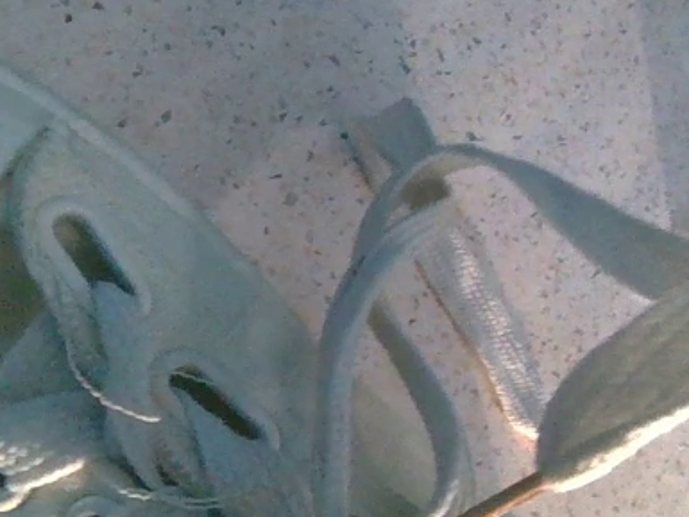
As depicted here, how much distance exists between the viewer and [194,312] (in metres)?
0.117

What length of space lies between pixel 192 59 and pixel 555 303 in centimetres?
14.1

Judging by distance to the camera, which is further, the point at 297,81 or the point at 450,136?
the point at 450,136

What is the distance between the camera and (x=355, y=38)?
21.6 cm

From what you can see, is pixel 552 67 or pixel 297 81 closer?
pixel 297 81

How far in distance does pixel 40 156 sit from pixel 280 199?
8.6 centimetres

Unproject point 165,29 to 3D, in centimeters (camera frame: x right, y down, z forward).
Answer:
(-4.7, -6.0, 18.4)

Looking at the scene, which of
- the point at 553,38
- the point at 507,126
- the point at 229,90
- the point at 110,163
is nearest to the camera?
the point at 110,163

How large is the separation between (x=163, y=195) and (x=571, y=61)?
188mm

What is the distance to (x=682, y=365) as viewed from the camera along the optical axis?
0.296 ft

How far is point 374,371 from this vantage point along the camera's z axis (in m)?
0.194

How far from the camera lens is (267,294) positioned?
0.134m

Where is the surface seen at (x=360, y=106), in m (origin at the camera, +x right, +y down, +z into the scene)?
(0.005, -0.045, 0.212)

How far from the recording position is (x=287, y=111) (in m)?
0.199

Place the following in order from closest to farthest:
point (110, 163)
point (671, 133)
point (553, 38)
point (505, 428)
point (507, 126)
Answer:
point (110, 163), point (505, 428), point (507, 126), point (553, 38), point (671, 133)

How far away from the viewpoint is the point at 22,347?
0.105 m

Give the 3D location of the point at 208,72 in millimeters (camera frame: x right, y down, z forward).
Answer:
(-36, -49, 188)

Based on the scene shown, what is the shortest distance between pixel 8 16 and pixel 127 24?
1.12 inches

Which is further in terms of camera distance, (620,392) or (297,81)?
(297,81)

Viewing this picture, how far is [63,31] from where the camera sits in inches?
6.72

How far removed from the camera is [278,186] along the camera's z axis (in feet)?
0.632

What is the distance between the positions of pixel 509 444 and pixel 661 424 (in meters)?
0.136
